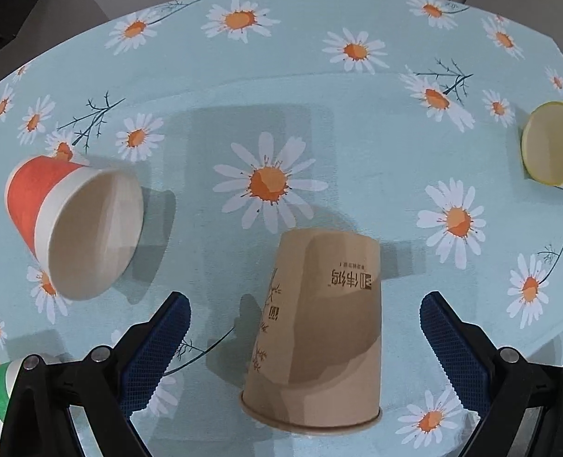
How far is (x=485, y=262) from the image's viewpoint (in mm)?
168

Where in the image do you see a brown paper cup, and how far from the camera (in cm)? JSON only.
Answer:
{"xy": [318, 330], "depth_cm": 11.0}

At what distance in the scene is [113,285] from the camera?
0.17 metres

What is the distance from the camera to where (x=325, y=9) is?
20.0cm

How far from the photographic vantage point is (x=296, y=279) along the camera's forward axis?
0.12 metres

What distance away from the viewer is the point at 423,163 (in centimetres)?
17.8

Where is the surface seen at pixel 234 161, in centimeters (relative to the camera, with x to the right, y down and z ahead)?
(-3.0, -4.3, 17.7)

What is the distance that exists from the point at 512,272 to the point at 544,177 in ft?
0.28

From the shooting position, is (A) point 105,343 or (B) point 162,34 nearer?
(A) point 105,343

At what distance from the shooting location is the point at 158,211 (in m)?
0.17

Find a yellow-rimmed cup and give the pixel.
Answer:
(559,149)

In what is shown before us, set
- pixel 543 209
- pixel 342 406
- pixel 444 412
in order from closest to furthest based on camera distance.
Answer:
pixel 342 406 < pixel 444 412 < pixel 543 209

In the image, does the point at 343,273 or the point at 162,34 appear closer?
the point at 343,273

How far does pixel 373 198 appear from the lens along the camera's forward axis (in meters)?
0.17

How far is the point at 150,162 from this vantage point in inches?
6.96

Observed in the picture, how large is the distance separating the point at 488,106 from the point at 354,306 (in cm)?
22.2

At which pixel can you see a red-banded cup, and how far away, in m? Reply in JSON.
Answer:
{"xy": [72, 223], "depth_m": 0.112}

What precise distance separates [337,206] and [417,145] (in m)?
0.08

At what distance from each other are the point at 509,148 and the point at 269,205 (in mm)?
211

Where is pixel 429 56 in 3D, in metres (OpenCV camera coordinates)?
(0.129, -0.152, 0.194)
